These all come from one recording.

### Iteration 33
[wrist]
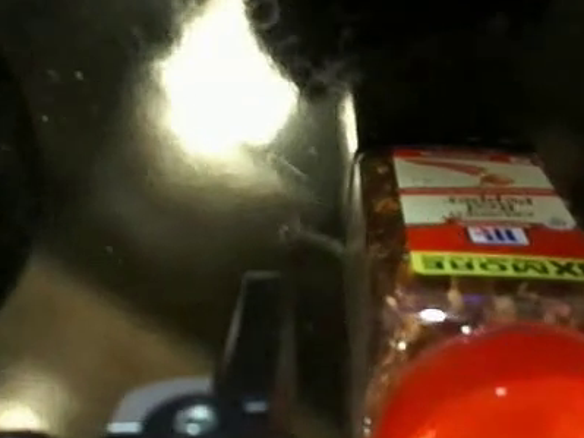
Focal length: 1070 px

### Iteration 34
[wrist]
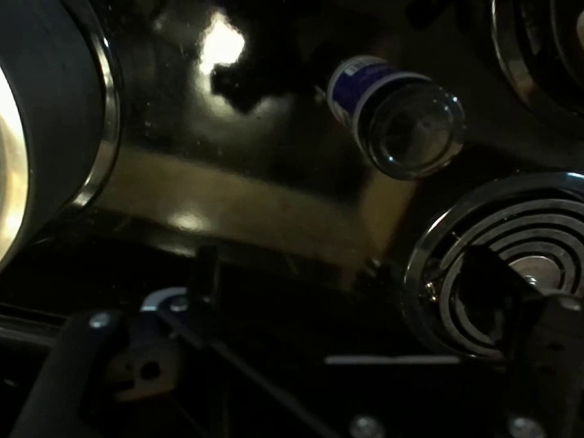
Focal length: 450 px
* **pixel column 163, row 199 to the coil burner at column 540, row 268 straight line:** 11.5 inches
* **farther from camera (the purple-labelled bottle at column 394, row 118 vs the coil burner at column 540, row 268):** the coil burner
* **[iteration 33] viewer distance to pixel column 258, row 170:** 12.6 inches
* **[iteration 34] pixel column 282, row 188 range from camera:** 12.9 inches
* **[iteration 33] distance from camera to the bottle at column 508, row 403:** 6.7 inches
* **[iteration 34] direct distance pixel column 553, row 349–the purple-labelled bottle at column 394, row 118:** 4.8 inches
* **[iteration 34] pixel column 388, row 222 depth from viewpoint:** 13.6 inches
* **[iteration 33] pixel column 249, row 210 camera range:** 12.7 inches
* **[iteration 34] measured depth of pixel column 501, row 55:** 11.6 inches
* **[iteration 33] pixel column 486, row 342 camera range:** 7.2 inches
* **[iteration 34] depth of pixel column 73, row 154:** 8.8 inches
